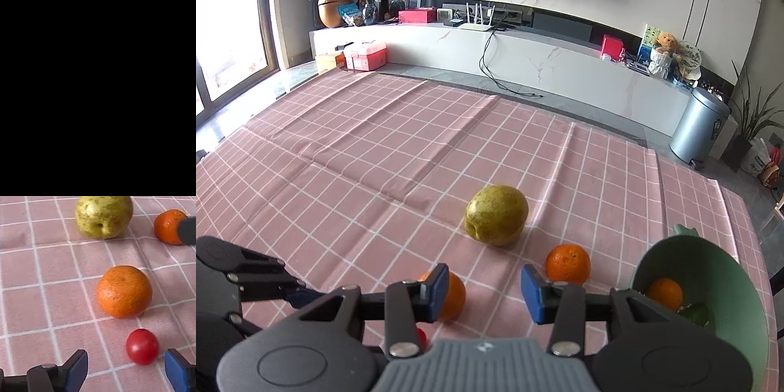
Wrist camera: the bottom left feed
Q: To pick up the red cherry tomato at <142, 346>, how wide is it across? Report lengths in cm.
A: 2.8 centimetres
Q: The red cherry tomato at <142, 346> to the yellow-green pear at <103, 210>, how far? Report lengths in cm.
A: 13.6 centimetres
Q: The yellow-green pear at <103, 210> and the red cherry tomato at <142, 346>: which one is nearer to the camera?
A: the red cherry tomato
